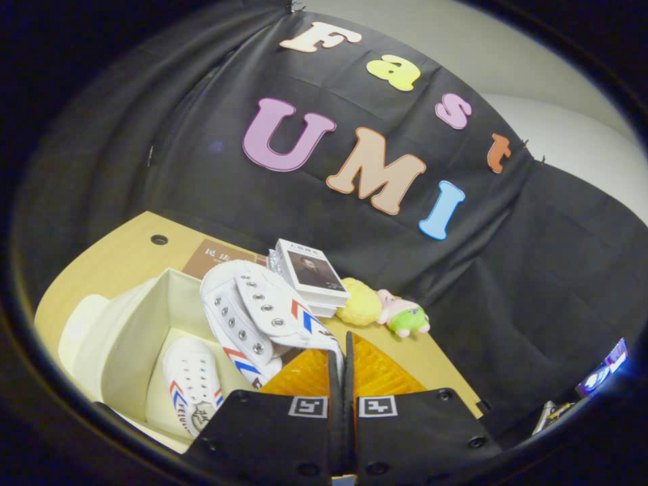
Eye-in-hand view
Question: How far is the surface at <360, 279> from me, looking through this camera?
Answer: 101.6 cm

Question: From the camera, how far is the surface at <503, 216>?
Answer: 93.8 cm

Question: Tell me the distance between the surface at <360, 279> and the surface at <503, 216>.
Answer: 91.9 cm

Question: Which would the camera see as farther away: the surface at <309, 105> or the surface at <420, 212>?
Answer: the surface at <420, 212>

Question: What's the distance between the surface at <309, 105> and the surface at <491, 137>?
Answer: 95.2 cm

Question: Would you say the surface at <499, 233> is behind the surface at <354, 140>, depth-wise, from the camera's view?
Answer: yes

